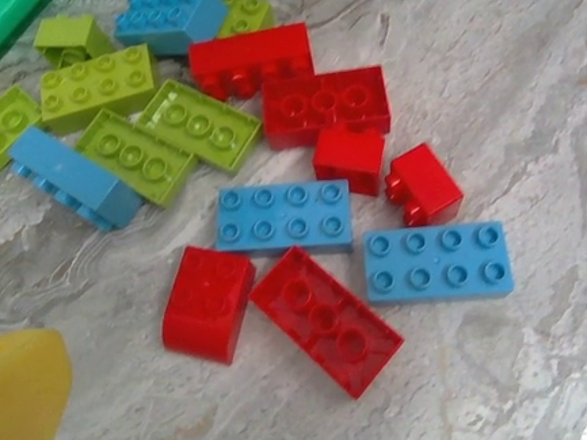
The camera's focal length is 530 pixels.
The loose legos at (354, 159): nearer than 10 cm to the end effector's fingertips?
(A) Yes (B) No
B
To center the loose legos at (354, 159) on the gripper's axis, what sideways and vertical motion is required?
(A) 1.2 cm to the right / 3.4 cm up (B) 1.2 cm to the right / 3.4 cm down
B
